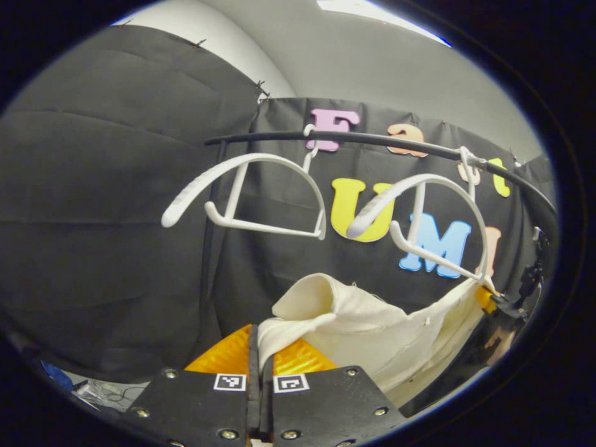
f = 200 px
Q1. Compute the depth difference, pixel (159, 103) minus pixel (131, 117). Measure in millimetres.
A1. 94 mm

Q2. Compute the depth of pixel (226, 236) in camera coordinates. Measure in millimetres.
A2. 1021 mm

Q3. Guess how far pixel (182, 308) is from the lens. Measure in millimetres.
A3. 791 mm

Q4. Check the photo: how much farther is pixel (302, 248) than pixel (296, 364), in millimetres?
A4. 871 mm

Q5. Where along the depth axis is pixel (328, 180), counting from the camera, in millimetres?
A5. 1021 mm

Q6. what is distance between pixel (226, 236) and pixel (182, 308)
Measure in millimetres.
A6. 508 mm

